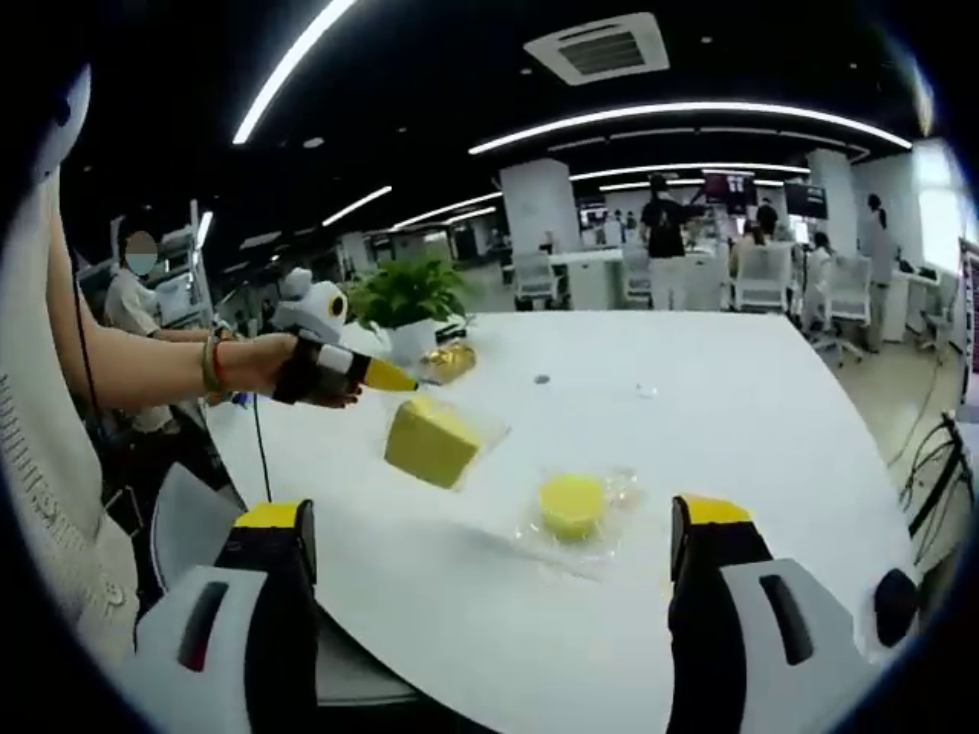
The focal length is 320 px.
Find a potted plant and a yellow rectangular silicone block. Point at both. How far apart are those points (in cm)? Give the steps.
Potted plant: pixel (406, 298), depth ≈ 88.4 cm
Yellow rectangular silicone block: pixel (432, 441), depth ≈ 29.0 cm
Offset in the image plane ≈ 31.6 cm
Depth offset = 88.4 - 29.0 = 59.4 cm
Total distance = √(offset in the image plane² + depth offset²) = √(31.6² + 59.4²) = 67.3 cm
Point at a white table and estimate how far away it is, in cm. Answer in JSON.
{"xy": [735, 413], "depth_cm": 43.0}
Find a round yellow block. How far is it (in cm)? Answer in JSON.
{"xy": [571, 502], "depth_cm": 32.4}
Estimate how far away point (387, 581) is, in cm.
29.0
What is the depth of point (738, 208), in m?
2.28
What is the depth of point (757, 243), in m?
1.87
